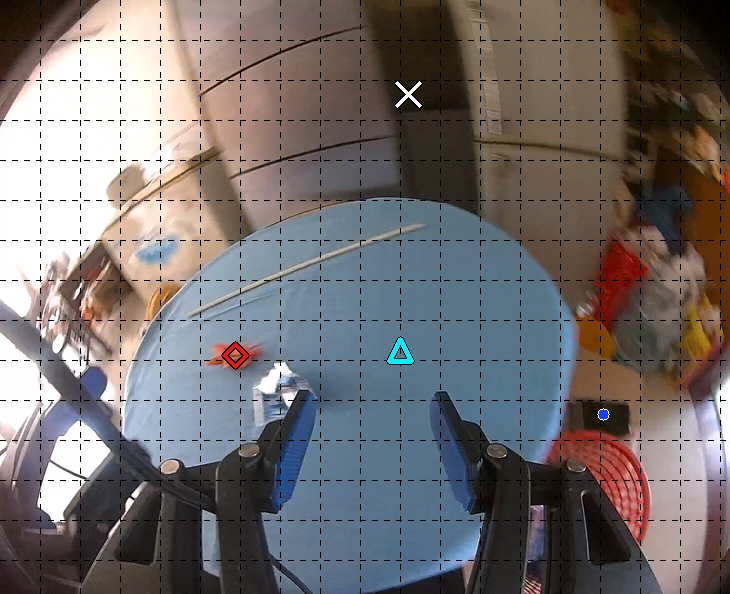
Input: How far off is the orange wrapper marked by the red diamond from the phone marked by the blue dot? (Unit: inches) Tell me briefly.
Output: About 26.0 in apart.
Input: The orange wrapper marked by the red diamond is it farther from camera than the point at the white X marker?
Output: No.
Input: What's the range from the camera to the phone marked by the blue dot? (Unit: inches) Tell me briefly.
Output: 14.5 in from the camera.
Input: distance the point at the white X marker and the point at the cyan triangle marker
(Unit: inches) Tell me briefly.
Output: Approximately 52.5 in.
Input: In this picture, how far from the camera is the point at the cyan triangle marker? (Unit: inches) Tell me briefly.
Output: Close to 14.7 in.
